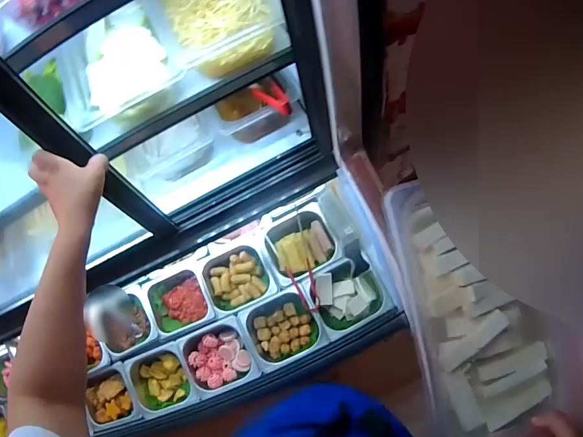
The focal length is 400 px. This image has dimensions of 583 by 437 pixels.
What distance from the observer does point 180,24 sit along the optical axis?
1.724 ft

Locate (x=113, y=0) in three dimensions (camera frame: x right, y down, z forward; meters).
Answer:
(-0.196, -0.243, 0.364)

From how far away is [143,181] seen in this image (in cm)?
74.7

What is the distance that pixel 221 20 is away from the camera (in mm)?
513

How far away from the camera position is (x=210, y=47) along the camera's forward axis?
0.48m

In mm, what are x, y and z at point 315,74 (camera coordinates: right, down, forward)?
(36, -204, 538)

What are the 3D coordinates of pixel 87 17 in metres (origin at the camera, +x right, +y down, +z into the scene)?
(-0.227, -0.224, 0.360)

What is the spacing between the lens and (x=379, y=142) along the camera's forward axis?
0.81 m

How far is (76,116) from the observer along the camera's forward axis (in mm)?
476

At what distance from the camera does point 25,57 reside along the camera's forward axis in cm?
34.2

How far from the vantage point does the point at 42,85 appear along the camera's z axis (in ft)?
1.69

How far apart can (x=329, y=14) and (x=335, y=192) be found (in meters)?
0.55

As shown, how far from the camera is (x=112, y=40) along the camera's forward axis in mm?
566
